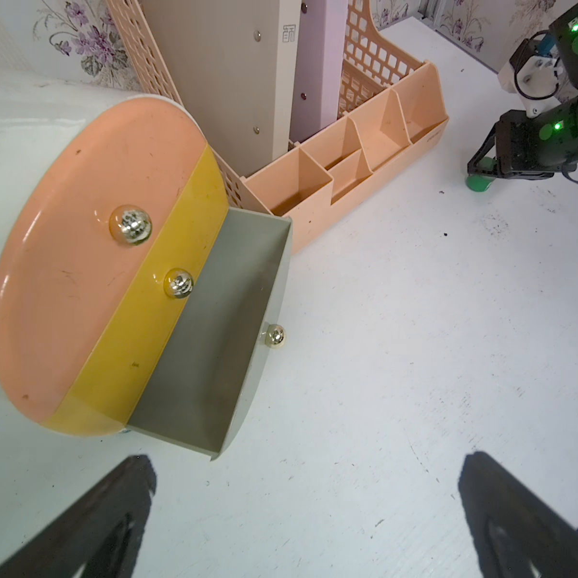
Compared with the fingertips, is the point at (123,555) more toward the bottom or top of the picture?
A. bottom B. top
A
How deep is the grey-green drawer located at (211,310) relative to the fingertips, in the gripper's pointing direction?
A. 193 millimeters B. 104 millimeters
A
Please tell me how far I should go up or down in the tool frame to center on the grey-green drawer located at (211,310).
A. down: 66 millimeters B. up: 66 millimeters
A
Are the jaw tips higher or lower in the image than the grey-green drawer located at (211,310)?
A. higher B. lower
B
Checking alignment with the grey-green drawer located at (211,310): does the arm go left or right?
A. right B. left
B
